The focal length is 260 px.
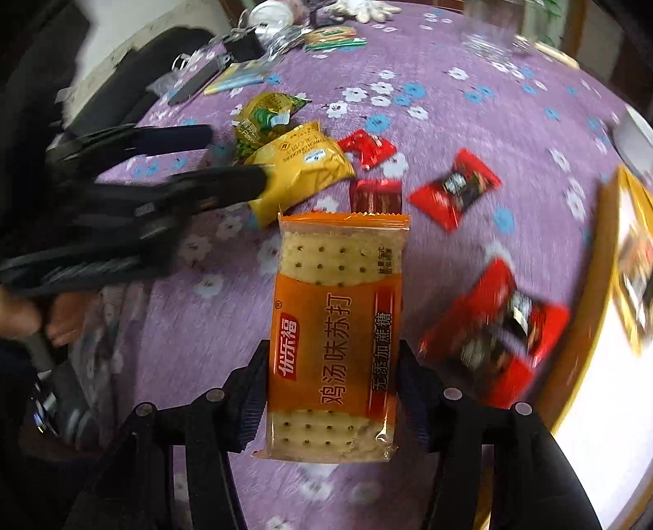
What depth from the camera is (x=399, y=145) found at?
179mm

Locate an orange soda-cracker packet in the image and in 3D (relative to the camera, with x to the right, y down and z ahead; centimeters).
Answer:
(337, 338), at (0.4, 3.0, 10.3)

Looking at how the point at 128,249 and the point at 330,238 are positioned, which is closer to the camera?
the point at 128,249

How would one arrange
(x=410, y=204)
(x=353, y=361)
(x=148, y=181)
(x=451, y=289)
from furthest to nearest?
(x=148, y=181), (x=410, y=204), (x=451, y=289), (x=353, y=361)

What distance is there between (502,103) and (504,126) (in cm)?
4.9

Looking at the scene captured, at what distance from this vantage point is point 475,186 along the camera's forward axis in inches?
5.65

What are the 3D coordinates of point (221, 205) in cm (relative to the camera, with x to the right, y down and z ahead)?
(-4.6, -2.7, 10.4)

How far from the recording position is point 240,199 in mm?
111

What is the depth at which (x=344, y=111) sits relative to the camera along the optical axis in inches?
7.98

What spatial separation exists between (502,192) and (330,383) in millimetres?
173

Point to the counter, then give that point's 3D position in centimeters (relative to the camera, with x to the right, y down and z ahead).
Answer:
(471, 131), at (12.4, -11.8, 17.4)

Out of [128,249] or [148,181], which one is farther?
[148,181]

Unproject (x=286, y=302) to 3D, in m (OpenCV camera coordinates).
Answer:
(-0.017, 0.016, 0.108)

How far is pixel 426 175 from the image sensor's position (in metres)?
0.17

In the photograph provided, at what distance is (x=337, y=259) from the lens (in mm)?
112

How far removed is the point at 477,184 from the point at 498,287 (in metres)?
0.07

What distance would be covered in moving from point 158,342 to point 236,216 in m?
0.12

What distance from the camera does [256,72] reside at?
272 millimetres

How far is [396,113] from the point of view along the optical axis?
19.3 centimetres
